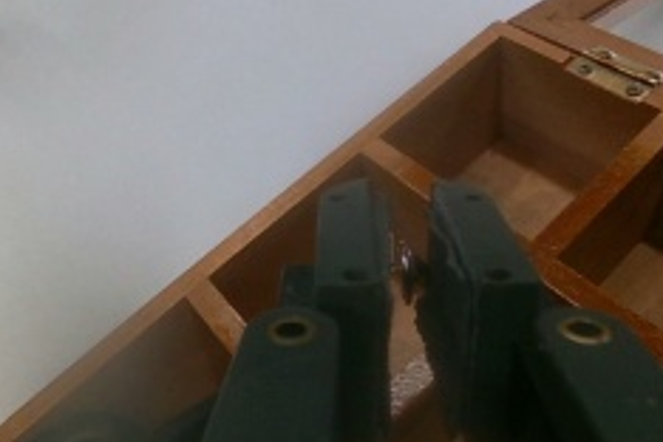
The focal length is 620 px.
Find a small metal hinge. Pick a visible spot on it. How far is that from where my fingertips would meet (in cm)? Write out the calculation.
Where the fingertips would meet: pixel (393, 230), depth ≈ 11.2 cm
Small metal hinge: pixel (602, 66), depth ≈ 18.4 cm
Ahead = object depth - fingertip depth = 18.4 - 11.2 = 7.2 cm
Right of the fingertips ≈ 6.8 cm
Down from the fingertips ≈ -4.5 cm
Straight-line distance = √(ahead² + right² + down²) = √(7.2² + 6.8² + (-4.5)²) = 10.9 cm
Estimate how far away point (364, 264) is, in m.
0.08
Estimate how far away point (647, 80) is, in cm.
17.5
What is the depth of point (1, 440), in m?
0.14
